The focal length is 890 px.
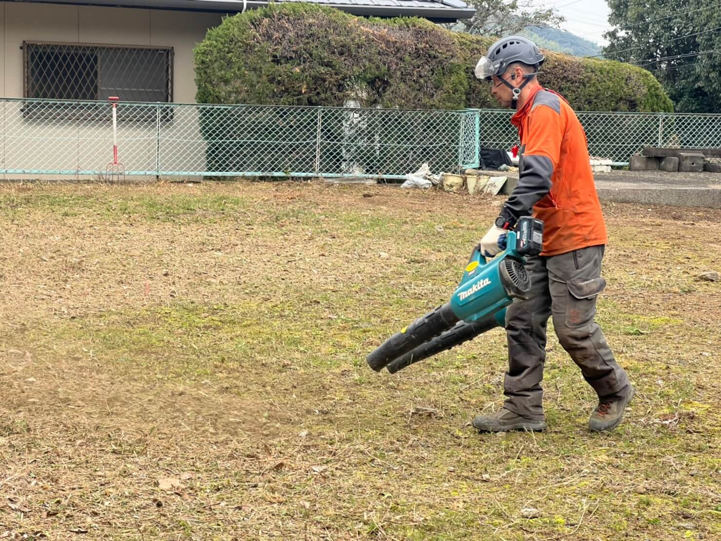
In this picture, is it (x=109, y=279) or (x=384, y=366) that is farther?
(x=109, y=279)

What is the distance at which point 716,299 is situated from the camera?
7.48 meters

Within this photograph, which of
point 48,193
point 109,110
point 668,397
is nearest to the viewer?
point 668,397

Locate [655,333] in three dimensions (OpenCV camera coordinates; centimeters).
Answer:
(210, 45, 638)

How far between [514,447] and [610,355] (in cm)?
64

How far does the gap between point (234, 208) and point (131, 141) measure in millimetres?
3963

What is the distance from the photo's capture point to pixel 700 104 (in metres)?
28.7

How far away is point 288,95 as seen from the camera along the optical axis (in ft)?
46.1

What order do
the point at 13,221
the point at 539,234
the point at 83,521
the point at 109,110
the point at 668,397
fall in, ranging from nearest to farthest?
1. the point at 83,521
2. the point at 539,234
3. the point at 668,397
4. the point at 13,221
5. the point at 109,110

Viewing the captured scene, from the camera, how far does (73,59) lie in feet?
49.3

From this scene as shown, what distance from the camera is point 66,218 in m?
10.2

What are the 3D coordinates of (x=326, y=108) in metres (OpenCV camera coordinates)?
(-0.52, -2.48, 13.73)

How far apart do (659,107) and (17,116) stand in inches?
457

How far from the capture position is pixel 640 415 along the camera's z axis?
4.71 meters

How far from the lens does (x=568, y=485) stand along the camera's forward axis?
12.3 feet

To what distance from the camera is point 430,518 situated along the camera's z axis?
11.2 feet

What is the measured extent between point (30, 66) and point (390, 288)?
385 inches

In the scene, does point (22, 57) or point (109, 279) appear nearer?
point (109, 279)

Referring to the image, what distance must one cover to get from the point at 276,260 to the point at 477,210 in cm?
424

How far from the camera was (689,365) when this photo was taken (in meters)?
5.58

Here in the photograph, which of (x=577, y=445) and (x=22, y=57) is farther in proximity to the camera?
(x=22, y=57)

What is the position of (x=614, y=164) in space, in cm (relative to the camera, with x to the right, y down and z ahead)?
(461, -192, 1624)

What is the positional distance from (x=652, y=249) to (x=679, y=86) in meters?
21.2
